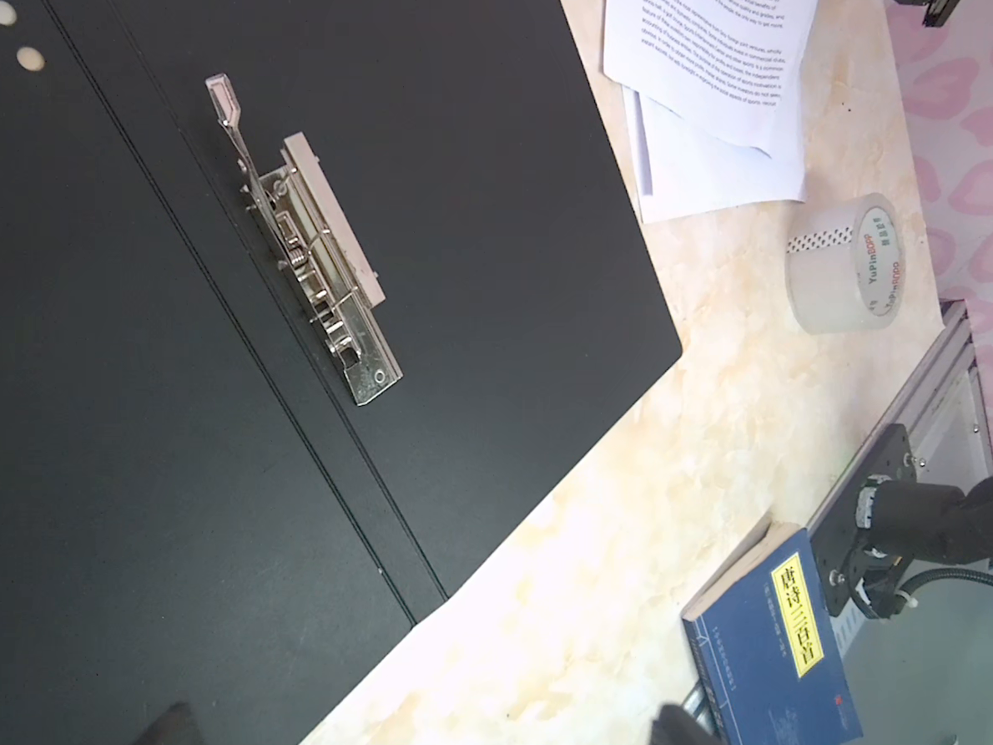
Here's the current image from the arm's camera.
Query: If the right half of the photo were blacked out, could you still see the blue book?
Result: No
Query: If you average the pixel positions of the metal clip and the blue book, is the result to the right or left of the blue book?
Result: Left
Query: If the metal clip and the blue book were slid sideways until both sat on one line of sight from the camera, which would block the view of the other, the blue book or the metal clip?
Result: The metal clip
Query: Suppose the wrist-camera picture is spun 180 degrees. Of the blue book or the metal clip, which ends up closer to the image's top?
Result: The blue book
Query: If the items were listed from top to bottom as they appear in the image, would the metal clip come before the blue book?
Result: Yes
